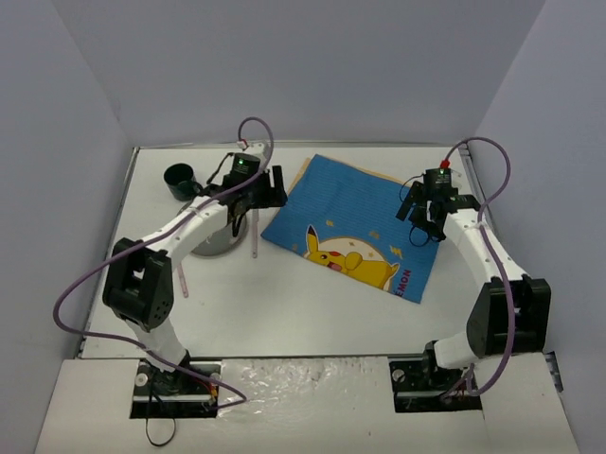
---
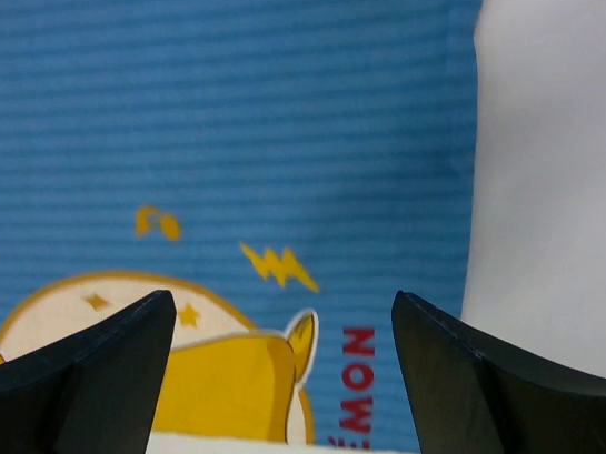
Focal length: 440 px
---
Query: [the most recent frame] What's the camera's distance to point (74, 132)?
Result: 26.0 cm.
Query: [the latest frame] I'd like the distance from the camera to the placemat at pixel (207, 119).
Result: Around 25.0 cm.
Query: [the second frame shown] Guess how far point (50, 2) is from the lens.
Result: Depth: 24.4 cm.
